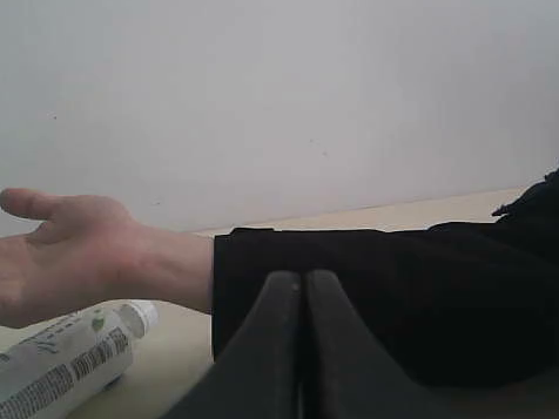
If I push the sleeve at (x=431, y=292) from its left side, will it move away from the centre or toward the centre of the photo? away from the centre
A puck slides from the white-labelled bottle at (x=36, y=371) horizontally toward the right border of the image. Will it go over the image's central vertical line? yes
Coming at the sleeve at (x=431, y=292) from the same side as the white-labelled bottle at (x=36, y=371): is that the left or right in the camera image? left
